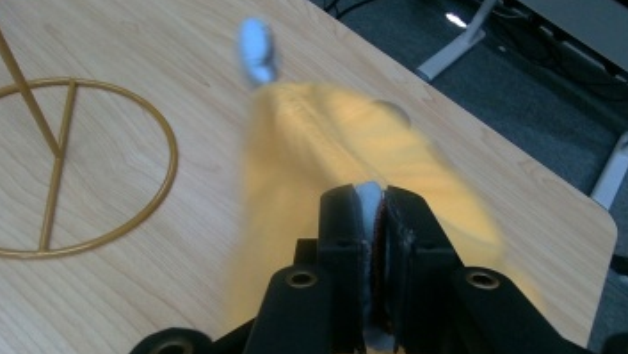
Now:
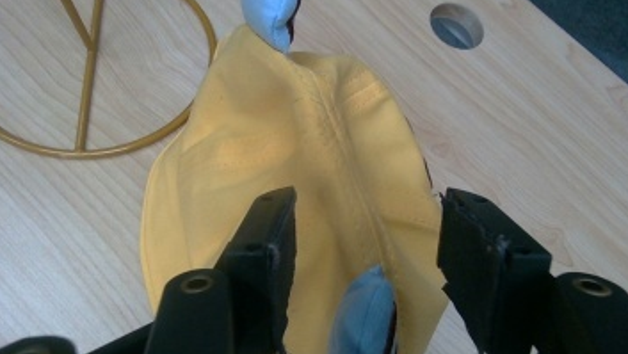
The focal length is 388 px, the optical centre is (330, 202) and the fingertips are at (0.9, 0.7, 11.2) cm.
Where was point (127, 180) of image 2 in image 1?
[89, 276]
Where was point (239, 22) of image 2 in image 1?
[197, 124]
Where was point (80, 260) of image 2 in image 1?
out of view
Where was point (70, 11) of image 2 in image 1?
[40, 124]
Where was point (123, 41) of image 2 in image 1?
[89, 148]
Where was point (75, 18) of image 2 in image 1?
[45, 130]
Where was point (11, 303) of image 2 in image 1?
out of view
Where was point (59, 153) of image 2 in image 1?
[21, 255]
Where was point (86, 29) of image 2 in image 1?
[55, 139]
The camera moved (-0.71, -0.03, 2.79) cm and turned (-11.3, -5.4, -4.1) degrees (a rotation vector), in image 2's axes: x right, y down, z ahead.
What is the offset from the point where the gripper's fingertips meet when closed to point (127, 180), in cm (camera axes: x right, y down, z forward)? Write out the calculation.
Match in image 1: (89, 276)
Lens distortion: small
Without the rotation = (89, 276) rotated by (11.3, 5.4, 4.1) degrees = (138, 182)
Disparity in x = 138 − 127 = 11 px
Pixels from centre = 138 − 330 = -192 px
Depth = (focal length × move right − pixels from centre × move ahead) / disparity = (388 × (-0.71) − (-192) × 2.79) / 11 = (-275.48 − (-535.68)) / 11 = 260.2 / 11 = 23.7 cm
Right of the camera = (x − centre x) × depth / focal length = (127 − 330) × 23.7 / 388 = -12.4 cm
Down from the camera = (y − centre y) × depth / focal length = (180 − 202) × 23.7 / 388 = -1.3 cm
From the fingertips = (right, down, depth) − fingertips = (-12.4, -1.3, 23.7) − (0.9, 0.7, 11.2) = (-13.3, -2.0, 12.5) cm
Between the fingers? no
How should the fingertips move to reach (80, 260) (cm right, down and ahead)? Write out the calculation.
Match in image 1: out of view, so can't triangulate
Estimated depth ≈ 21.9 cm
Right of the camera = (x − centre x) × depth / focal length = (80 − 330) × 21.9 / 388 = -14.1 cm
Down from the camera = (y − centre y) × depth / focal length = (260 − 202) × 21.9 / 388 = 3.3 cm
From the fingertips = (right, down, depth) − fingertips = (-14.1, 3.3, 21.9) − (0.9, 0.7, 11.2) = (-15.0, 2.6, 10.7) cm
Between the fingers? no
